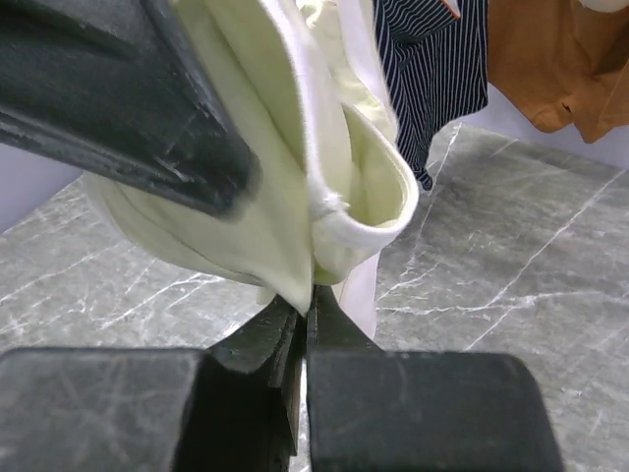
Distance of the spot at pixel x=91, y=78 from the lens? In centimeters, please.

~6.4 centimetres

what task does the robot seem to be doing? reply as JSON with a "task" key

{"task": "handling hanging laundry"}

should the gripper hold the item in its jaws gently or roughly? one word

Gently

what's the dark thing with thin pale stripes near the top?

a striped piece of fabric

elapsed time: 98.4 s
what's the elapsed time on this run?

98.4 s

Please tell me the depth of the cream-beige underwear at x=265, y=197 as seen from the camera. In centimeters, please.

~11.3 centimetres

